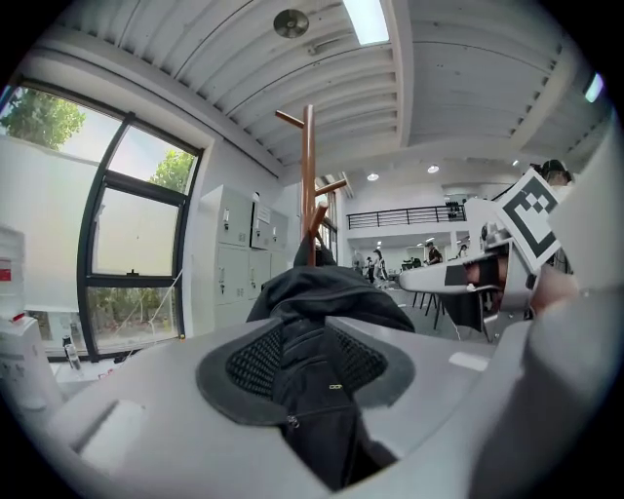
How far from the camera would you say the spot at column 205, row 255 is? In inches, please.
About 39.3in.
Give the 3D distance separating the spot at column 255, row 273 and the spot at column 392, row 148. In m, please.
About 2.214m.
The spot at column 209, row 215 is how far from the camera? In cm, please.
About 103.3cm.
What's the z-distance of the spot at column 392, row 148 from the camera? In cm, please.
About 156.5cm.
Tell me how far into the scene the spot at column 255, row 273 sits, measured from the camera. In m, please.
About 1.282m.
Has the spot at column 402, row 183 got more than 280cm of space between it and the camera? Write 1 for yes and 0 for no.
1
